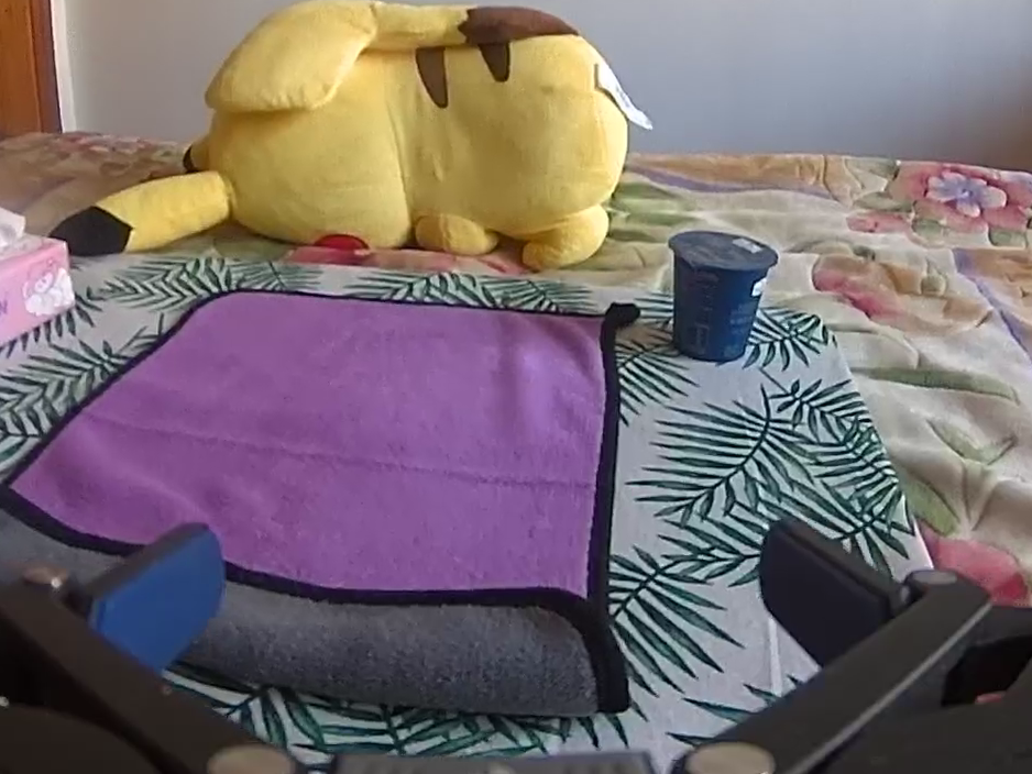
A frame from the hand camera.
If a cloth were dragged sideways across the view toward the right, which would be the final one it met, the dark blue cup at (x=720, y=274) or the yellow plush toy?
the dark blue cup
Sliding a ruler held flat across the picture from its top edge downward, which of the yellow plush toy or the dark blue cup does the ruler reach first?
the yellow plush toy
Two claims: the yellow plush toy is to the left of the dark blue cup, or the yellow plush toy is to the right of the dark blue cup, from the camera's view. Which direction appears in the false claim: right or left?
right
